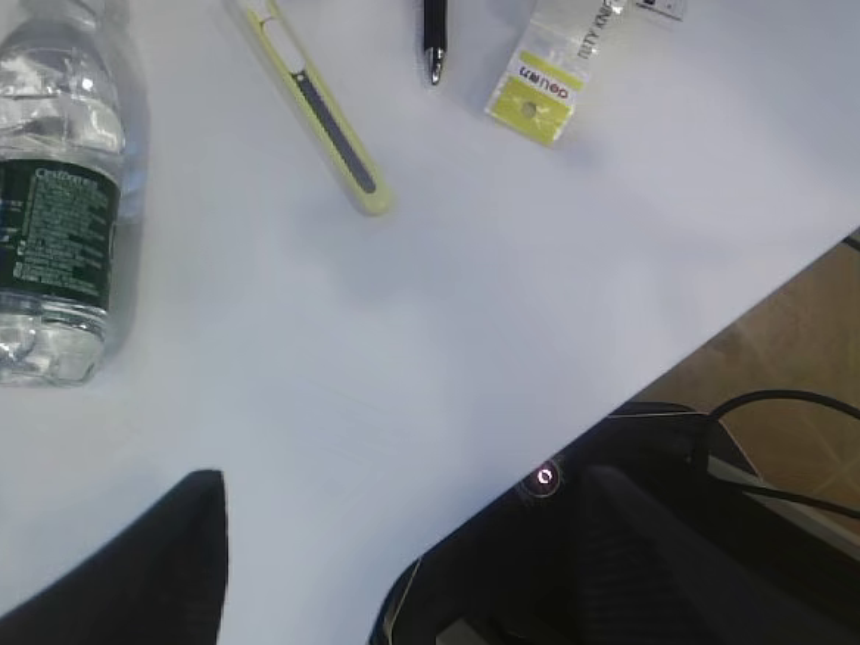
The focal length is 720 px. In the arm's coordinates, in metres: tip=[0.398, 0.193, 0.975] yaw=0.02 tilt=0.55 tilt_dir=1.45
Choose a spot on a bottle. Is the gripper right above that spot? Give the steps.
Bottle: at (43, 150)
Where the gripper would land: (358, 480)
Gap right in the image: about -0.124 m
Gap up in the image: about 0.125 m
Image right, in the arm's axes = (cos(yaw), sin(yaw)) = (cos(0.02), sin(0.02)) = (1.000, 0.020)
Image up, in the arm's axes = (-sin(yaw), cos(yaw)) = (-0.020, 1.000)
Move = gap right * image right + gap up * image up = -0.124 * (1.000, 0.020) + 0.125 * (-0.020, 1.000) = (-0.127, 0.123) m
New position = tip + move = (0.398, 0.193) + (-0.127, 0.123) = (0.271, 0.316) m
Length of the move = sqrt((-0.127)^2 + 0.123^2) = 0.177 m
Lined up (within 0.02 m)? 0.177 >= 0.02, so no
